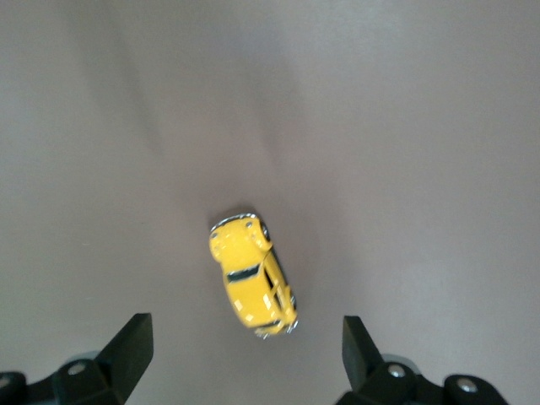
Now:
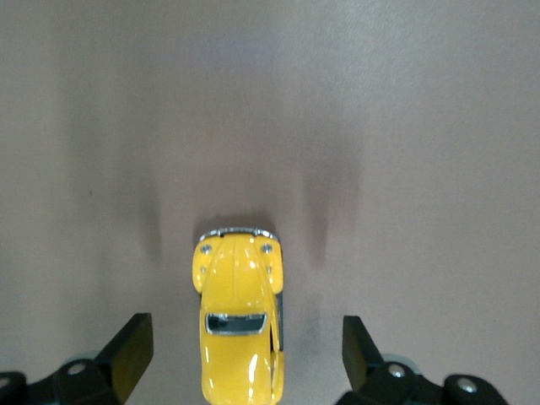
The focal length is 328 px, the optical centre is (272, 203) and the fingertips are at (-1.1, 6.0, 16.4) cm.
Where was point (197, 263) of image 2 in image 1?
[212, 245]
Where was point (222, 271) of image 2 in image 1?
[228, 245]
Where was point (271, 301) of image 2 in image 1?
[260, 255]
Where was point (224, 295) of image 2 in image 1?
[231, 259]
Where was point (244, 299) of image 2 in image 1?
[244, 259]
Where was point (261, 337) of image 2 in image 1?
[260, 278]
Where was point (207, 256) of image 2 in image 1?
[216, 239]
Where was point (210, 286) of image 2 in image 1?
[224, 256]
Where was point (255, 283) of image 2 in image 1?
[248, 247]
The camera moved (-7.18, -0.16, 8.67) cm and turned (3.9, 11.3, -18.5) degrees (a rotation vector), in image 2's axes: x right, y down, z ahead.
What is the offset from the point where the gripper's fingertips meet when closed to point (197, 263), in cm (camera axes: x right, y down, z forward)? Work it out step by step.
Match in image 1: (212, 245)
Lens distortion: small
Corrected for the turn = (212, 245) rotated by (-3.9, -11.3, 18.5) degrees = (127, 237)
Parallax in x = 127 - 197 = -70 px
Pixels from centre = 127 - 272 = -145 px
Depth = (focal length * move right - pixels from centre * move ahead) / parallax = (328 * (-7.18) - (-145) * 8.67) / (-70) = (-2355.04 - (-1257.15)) / (-70) = -1097.89 / (-70) = 15.7 cm
Right of the camera = (x - centre x) * depth / focal length = (197 - 272) * 15.7 / 328 = -3.6 cm
Down from the camera = (y - centre y) * depth / focal length = (263 - 203) * 15.7 / 328 = 2.9 cm
Offset = (right, down, depth) - fingertips = (-3.6, 2.9, 15.7) - (-1.1, 6.0, 16.4) = (-2.5, -3.1, -0.7) cm
Between the fingers? no
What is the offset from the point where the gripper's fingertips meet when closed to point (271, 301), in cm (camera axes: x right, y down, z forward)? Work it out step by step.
Match in image 1: (260, 255)
Lens distortion: small
Corrected for the turn = (260, 255) rotated by (-3.9, -11.3, 18.5) degrees = (174, 262)
Parallax in x = 174 - 271 = -97 px
Pixels from centre = 174 - 272 = -98 px
Depth = (focal length * move right - pixels from centre * move ahead) / parallax = (328 * (-7.18) - (-98) * 8.67) / (-97) = (-2355.04 - (-849.66)) / (-97) = -1505.38 / (-97) = 15.5 cm
Right of the camera = (x - centre x) * depth / focal length = (271 - 272) * 15.5 / 328 = 0.0 cm
Down from the camera = (y - centre y) * depth / focal length = (301 - 203) * 15.5 / 328 = 4.6 cm
Offset = (right, down, depth) - fingertips = (0.0, 4.6, 15.5) - (-1.1, 6.0, 16.4) = (1.1, -1.4, -0.9) cm
Between the fingers? maybe
